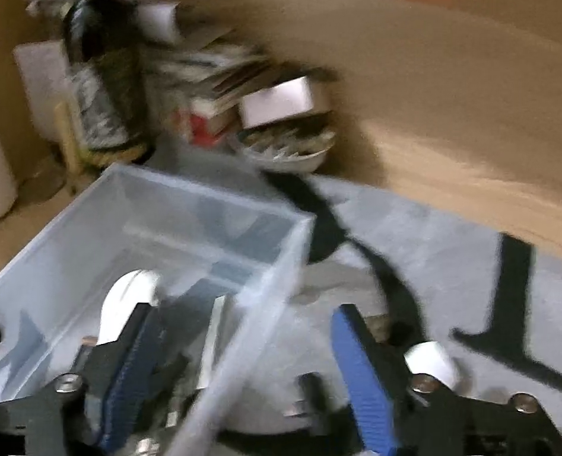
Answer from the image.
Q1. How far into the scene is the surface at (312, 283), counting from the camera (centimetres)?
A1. It's 28.8 centimetres away.

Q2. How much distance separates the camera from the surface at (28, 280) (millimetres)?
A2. Depth: 203 millimetres.

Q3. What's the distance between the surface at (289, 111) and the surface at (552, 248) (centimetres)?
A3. Just about 34.7 centimetres.

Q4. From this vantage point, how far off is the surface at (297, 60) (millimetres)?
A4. Roughly 385 millimetres.

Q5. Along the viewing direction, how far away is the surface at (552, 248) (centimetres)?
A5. Somewhere near 35.0 centimetres.

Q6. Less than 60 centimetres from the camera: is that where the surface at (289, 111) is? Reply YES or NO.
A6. YES

